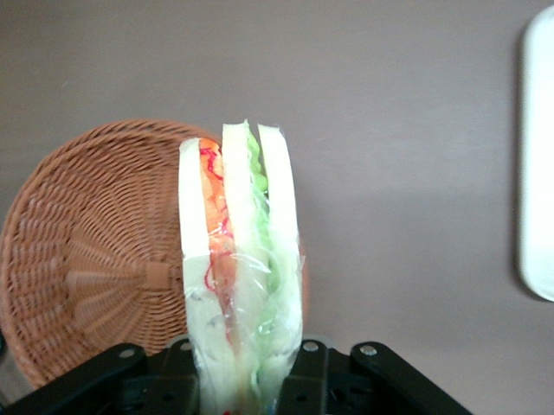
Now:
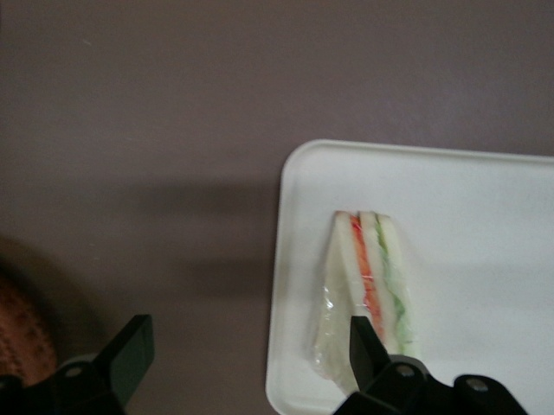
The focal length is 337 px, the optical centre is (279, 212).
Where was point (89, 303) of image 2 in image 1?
[318, 200]
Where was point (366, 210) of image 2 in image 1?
out of view
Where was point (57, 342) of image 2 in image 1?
hidden
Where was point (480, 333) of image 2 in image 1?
out of view
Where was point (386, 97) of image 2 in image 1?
out of view
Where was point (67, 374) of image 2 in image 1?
on the gripper
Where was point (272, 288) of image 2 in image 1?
[514, 163]
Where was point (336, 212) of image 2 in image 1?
out of view
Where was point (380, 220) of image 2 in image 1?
out of view
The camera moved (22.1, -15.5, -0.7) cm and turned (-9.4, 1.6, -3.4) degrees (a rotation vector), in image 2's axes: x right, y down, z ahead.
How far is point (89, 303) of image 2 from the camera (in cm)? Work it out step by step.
In image 1: (318, 200)
Lens distortion: small
Without the rotation = (318, 200) rotated by (9.4, -1.6, 3.4) degrees = (311, 146)
Disparity in x = 311 − 89 = 222 px
Pixels from centre = 311 − 279 = 32 px
Depth = (focal length × move right − pixels from centre × move ahead) / disparity = (337 × 22.1 − 32 × (-0.7)) / 222 = (7447.7 − (-22.4)) / 222 = 7470.1 / 222 = 33.6 cm
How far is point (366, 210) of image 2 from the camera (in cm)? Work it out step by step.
In image 1: out of view, so can't triangulate
Depth ≈ 29.1 cm
